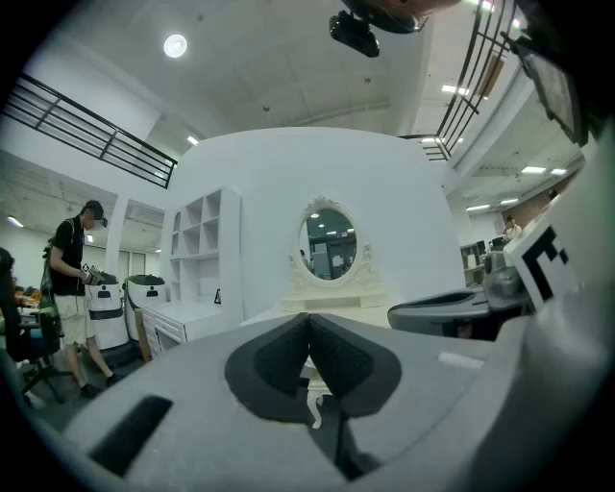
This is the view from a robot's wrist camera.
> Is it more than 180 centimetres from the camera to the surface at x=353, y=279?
Nope.
